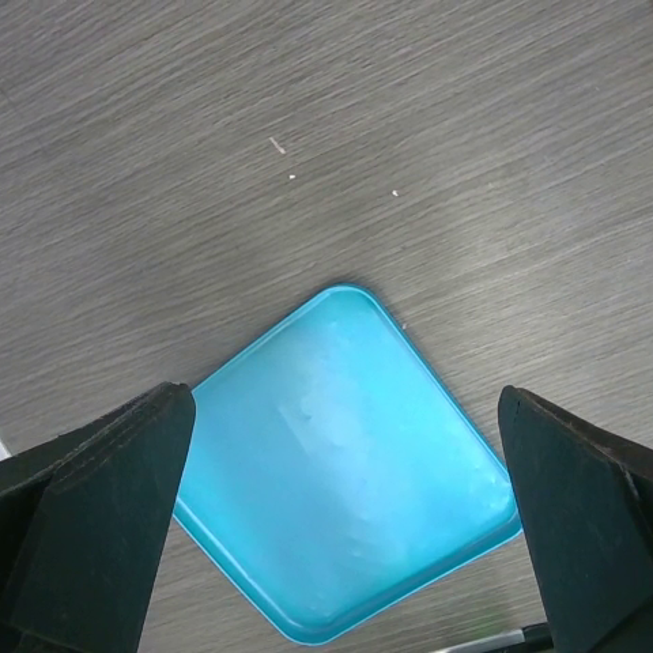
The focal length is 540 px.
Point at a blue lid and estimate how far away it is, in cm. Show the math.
Location: (342, 483)
Edge pixels: (236, 355), (414, 589)
Span in pixels = sqrt((414 - 236)^2 + (589 - 355)^2) = 294 px
True span: about 18.5 cm
Distance = focal length * true span / span in pixels = 540 * 18.5 / 294 = 34.0 cm
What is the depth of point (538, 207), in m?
0.277
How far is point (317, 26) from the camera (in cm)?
26.5
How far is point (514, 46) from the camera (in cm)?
25.9
